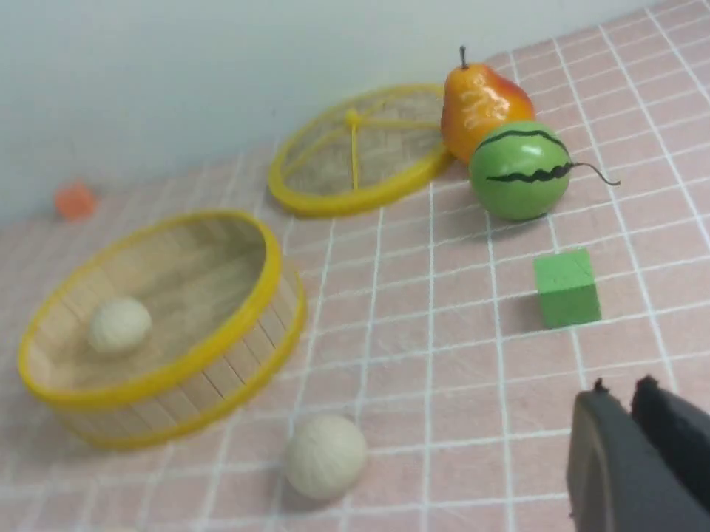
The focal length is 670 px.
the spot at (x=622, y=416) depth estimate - 98 millimetres.
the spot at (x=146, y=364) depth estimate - 514 millimetres.
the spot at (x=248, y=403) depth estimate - 497 millimetres.
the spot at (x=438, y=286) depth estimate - 517 millimetres.
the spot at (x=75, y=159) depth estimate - 855 millimetres.
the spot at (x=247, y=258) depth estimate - 584 millimetres.
